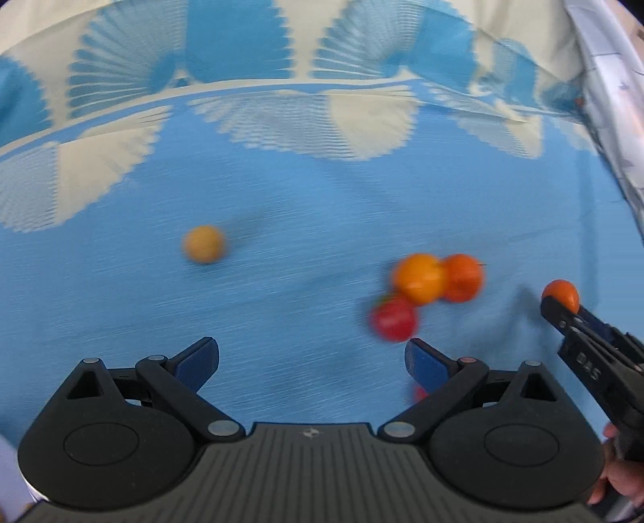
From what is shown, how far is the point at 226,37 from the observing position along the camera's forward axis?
24.2cm

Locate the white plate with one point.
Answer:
[10,471]

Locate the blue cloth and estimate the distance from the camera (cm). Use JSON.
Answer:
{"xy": [302, 314], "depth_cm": 19.0}

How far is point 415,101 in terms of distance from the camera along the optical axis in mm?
314

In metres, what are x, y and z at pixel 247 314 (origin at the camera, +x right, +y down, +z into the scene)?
(-0.043, 0.028, 0.185)

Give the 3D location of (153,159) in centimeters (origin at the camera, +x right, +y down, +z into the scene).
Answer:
(-14.7, -10.0, 23.2)

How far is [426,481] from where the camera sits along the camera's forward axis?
1.70 inches

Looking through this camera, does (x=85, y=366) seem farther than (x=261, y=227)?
No

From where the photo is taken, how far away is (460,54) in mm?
313

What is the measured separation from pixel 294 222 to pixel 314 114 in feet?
0.446

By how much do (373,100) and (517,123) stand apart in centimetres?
26.8

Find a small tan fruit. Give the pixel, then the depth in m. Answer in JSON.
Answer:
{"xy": [204, 244], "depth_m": 0.184}

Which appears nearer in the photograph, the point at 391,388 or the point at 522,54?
the point at 391,388

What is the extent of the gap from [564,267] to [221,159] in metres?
0.365

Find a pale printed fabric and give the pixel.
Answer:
(612,81)

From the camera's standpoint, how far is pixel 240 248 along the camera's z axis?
0.206 metres

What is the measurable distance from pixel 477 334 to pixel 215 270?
0.639 feet

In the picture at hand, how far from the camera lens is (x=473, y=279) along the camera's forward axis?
19.2cm

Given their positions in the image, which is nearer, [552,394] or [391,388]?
[552,394]

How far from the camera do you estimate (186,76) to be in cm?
26.0

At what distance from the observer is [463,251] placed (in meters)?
0.231

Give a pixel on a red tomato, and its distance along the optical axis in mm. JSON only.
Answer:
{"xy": [393, 318], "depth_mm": 182}
